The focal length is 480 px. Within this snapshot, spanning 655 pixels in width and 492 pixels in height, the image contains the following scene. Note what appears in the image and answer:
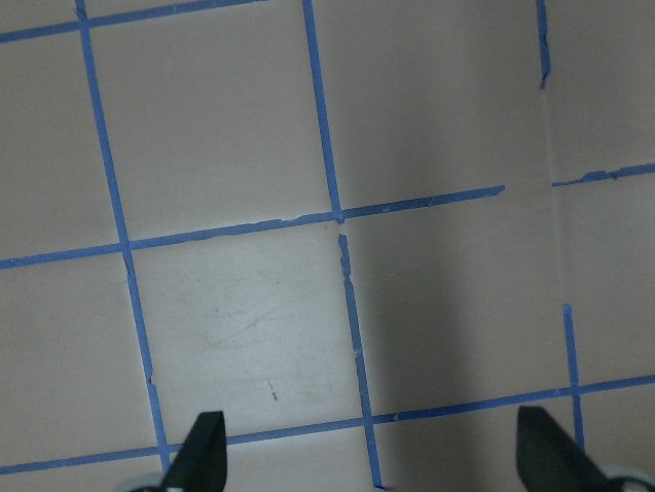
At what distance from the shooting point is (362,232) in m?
0.528

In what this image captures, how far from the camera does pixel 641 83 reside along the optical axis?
20.04 inches

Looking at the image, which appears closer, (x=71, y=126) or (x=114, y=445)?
(x=71, y=126)

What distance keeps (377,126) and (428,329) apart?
0.765ft

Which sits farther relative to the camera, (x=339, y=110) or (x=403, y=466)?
(x=403, y=466)

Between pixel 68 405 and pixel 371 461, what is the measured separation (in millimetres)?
357

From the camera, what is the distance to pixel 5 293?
538 millimetres

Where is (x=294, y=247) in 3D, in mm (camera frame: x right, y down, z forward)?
(-37, 2, 530)

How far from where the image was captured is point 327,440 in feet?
1.810

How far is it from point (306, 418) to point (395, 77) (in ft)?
1.288

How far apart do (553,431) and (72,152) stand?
54.1cm

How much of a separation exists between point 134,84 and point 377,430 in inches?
18.50

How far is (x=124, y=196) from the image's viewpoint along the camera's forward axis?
1.725ft

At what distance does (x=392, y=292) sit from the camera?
0.534 meters

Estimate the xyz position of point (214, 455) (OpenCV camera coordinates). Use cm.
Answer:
(-3.1, 5.8, 13.2)

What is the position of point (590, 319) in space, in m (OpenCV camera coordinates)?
(0.297, 0.083, 0.535)

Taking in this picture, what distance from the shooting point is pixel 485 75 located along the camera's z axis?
510 mm

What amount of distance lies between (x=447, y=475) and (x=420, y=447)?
4.8cm

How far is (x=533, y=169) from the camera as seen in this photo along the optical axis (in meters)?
0.519

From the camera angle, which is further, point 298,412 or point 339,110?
point 298,412

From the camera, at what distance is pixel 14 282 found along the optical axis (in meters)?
0.536
